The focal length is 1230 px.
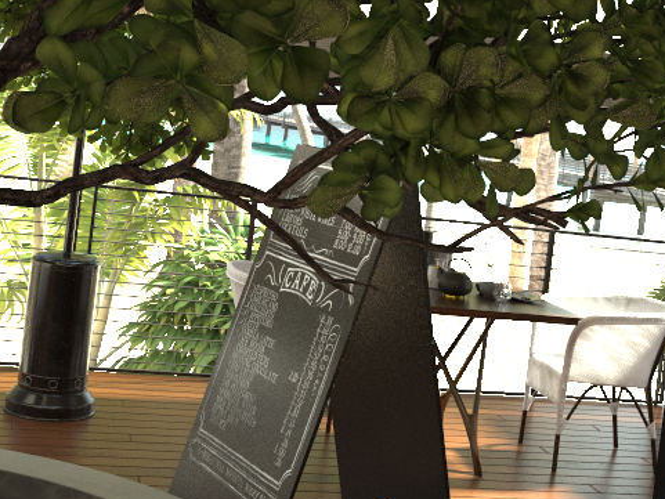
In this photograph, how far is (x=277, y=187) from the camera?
3.86 ft

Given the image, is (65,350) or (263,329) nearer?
(263,329)

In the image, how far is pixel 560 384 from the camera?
18.6ft

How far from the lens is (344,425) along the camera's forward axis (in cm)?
454

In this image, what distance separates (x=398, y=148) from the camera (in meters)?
0.68

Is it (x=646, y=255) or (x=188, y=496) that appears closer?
(x=188, y=496)

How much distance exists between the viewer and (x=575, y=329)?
560cm

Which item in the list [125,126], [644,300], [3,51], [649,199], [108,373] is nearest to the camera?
[3,51]

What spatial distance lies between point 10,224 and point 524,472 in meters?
8.78

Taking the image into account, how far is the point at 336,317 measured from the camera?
379 cm

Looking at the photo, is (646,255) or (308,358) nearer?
(308,358)

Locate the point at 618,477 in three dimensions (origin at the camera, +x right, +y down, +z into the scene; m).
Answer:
(1.33, 1.05, 5.71)

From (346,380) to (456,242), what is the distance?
3.43 metres

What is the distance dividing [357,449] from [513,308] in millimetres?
1268

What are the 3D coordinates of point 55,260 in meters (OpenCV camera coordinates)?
(-1.23, 0.04, 5.57)

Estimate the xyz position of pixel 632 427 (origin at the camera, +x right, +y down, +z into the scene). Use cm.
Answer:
(164, 97, 673)

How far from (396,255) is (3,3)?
1.76m

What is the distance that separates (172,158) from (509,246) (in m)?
32.0

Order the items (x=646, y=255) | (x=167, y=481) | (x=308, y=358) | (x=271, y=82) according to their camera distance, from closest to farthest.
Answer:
(x=271, y=82), (x=308, y=358), (x=167, y=481), (x=646, y=255)

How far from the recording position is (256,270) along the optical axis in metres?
4.33

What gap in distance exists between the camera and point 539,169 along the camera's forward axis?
78.9 ft

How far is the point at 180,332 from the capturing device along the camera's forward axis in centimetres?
1141

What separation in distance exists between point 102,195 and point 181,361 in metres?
2.04
